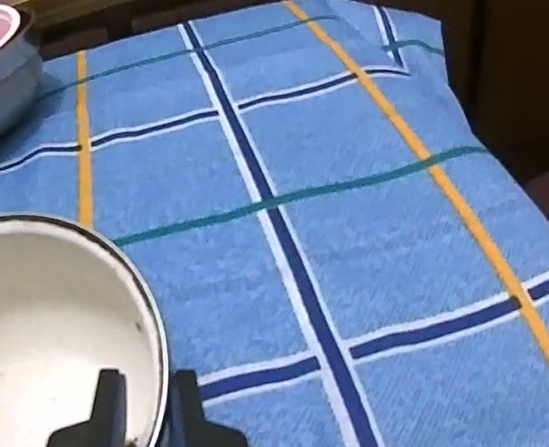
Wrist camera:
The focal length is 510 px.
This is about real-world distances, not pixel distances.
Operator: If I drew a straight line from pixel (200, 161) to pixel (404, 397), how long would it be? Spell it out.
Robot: fifteen centimetres
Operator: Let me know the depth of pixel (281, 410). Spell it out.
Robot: fifteen centimetres
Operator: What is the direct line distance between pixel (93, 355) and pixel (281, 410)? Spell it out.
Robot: six centimetres
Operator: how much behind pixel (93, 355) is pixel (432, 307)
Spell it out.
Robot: three centimetres
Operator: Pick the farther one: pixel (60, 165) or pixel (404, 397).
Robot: pixel (60, 165)
